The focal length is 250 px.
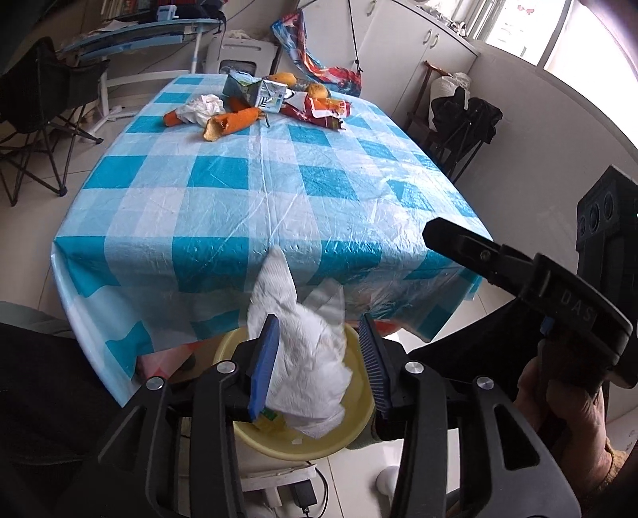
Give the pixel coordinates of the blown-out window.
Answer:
[558, 43]

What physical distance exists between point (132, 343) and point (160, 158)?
0.185m

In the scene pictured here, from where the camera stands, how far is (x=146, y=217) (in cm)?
14.6

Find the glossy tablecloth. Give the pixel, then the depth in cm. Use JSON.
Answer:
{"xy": [255, 191], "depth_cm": 19.7}

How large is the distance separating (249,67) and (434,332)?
137.7cm

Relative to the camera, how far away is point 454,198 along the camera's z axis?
1.038ft

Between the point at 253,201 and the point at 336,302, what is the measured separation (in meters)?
0.102

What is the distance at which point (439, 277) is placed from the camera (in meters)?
0.279

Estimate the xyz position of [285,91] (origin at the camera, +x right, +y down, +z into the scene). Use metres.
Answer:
(-0.044, -0.230, 0.278)

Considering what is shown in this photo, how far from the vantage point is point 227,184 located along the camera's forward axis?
0.633 ft

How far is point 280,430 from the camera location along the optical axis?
393 millimetres

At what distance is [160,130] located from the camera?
0.219 m

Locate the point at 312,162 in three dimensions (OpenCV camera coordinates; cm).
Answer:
(-0.6, -10.7, 25.7)

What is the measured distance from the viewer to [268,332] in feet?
0.338

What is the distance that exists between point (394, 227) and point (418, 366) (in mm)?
167

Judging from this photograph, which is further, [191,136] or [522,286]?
[191,136]

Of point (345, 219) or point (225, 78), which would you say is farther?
point (225, 78)

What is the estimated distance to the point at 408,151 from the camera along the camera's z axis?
0.378 m

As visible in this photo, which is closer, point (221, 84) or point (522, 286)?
point (522, 286)
